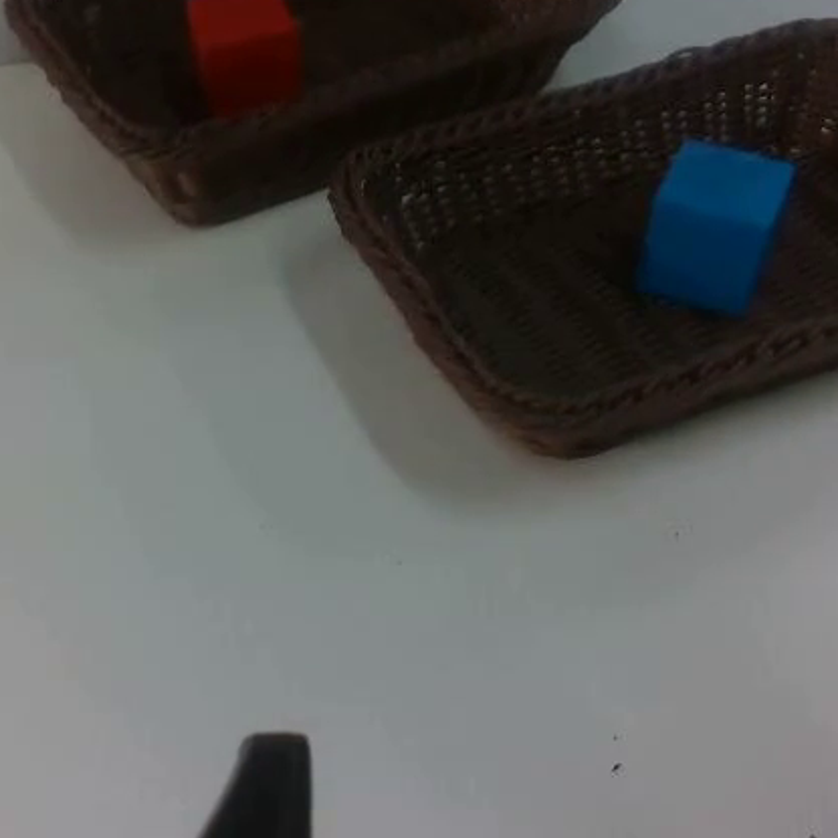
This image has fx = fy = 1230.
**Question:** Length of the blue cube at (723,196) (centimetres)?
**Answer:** 6.9 centimeters

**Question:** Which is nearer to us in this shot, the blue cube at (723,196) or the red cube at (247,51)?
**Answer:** the blue cube

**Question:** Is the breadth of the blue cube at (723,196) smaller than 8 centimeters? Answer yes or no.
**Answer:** yes

